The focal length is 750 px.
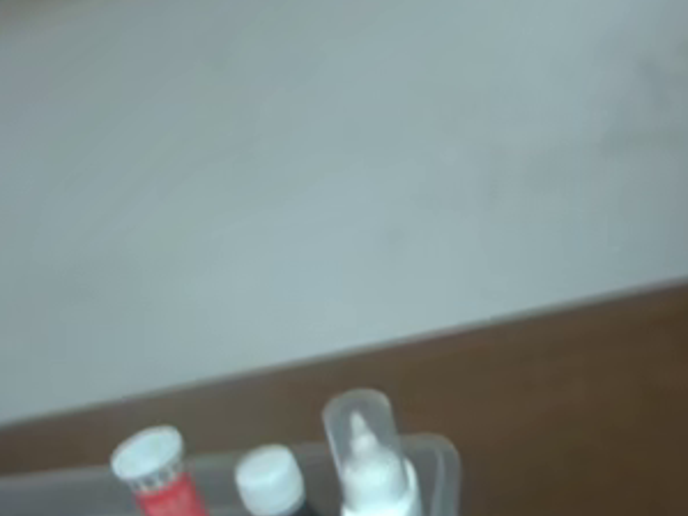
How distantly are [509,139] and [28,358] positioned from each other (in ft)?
1.666

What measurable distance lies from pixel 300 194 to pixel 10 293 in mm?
304

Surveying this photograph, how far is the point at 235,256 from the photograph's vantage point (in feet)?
2.233

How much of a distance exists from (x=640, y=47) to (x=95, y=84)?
451 mm

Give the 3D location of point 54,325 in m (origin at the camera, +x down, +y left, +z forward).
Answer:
(0.066, 0.282, 0.726)

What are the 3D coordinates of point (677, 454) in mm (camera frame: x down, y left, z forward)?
(115, -196, 446)

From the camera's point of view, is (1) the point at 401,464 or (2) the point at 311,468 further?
(2) the point at 311,468

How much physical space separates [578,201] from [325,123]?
224 mm

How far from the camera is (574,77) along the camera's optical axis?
0.595 metres

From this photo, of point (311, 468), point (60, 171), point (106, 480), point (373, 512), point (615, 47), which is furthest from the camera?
point (60, 171)

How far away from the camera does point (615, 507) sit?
42.5cm

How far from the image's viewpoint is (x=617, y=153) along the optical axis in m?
0.614

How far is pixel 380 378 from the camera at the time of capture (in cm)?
62.5

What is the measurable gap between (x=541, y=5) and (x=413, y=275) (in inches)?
9.87

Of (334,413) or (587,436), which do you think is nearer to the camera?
(334,413)

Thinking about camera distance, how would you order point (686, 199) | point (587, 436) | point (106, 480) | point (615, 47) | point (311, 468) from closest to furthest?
1. point (311, 468)
2. point (106, 480)
3. point (587, 436)
4. point (615, 47)
5. point (686, 199)

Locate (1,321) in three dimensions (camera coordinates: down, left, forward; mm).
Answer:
(62, 336, 730)

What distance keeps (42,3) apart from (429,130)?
342 mm

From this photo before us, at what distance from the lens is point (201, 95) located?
0.629 m

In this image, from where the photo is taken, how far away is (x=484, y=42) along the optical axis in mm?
592

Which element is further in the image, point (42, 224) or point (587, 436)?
point (42, 224)

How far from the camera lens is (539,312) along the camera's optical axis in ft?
2.117

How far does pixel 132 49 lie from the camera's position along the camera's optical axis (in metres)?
0.620
